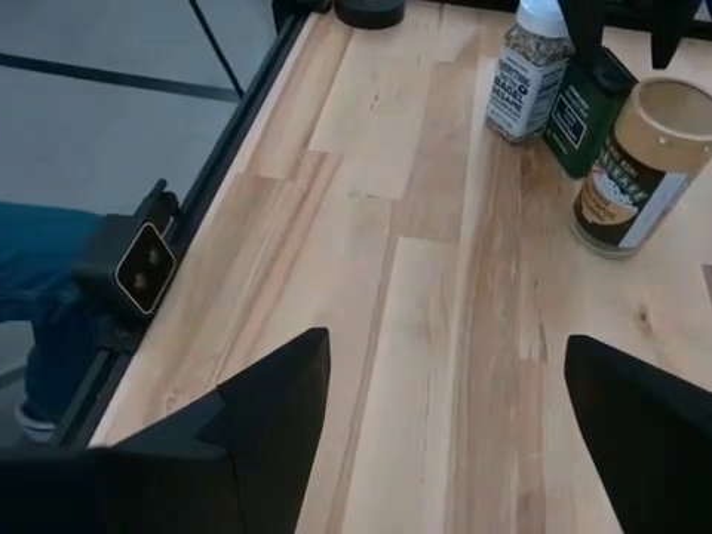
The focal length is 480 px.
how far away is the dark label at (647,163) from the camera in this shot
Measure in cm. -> 26.3cm
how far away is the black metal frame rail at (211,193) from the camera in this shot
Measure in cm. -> 37.3cm
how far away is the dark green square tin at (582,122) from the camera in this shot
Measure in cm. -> 34.7cm
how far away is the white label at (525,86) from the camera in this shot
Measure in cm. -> 35.7cm
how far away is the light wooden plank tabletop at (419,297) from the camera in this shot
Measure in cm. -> 31.7cm
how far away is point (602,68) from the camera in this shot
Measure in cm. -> 32.6cm
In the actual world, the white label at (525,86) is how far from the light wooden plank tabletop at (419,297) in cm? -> 18.5cm
